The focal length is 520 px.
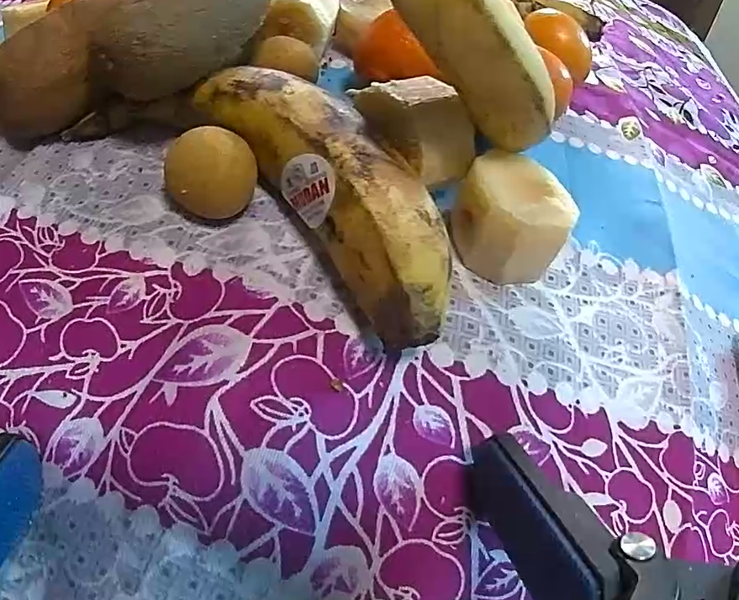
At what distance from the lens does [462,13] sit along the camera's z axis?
0.343ft

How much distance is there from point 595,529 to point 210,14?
162 millimetres

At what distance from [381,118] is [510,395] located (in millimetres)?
86

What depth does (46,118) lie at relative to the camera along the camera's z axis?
0.472ft

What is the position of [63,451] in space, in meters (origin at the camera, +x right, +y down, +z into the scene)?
(-0.070, 0.036, 0.101)

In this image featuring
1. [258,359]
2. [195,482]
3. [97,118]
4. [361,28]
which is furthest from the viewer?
[361,28]

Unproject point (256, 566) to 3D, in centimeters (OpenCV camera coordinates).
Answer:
(-2.2, 5.7, 9.8)

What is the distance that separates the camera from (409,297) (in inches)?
4.70

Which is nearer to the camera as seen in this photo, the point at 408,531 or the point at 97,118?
the point at 408,531

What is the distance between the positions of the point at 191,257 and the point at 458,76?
0.286 ft

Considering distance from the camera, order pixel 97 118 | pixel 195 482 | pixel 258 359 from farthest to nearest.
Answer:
pixel 97 118
pixel 258 359
pixel 195 482

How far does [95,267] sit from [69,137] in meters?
0.062

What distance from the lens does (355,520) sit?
4.24 inches

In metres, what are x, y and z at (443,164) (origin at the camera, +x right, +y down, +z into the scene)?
(0.022, -0.039, 0.145)

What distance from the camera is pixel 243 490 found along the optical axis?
0.106 m

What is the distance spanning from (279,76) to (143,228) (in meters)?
0.064

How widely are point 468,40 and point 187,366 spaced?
0.341ft

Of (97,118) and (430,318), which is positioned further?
(97,118)

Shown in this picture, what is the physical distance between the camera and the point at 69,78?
0.454 feet

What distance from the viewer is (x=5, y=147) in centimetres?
15.0

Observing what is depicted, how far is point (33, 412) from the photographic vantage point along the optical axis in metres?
0.104

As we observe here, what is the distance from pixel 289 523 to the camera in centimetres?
10.4
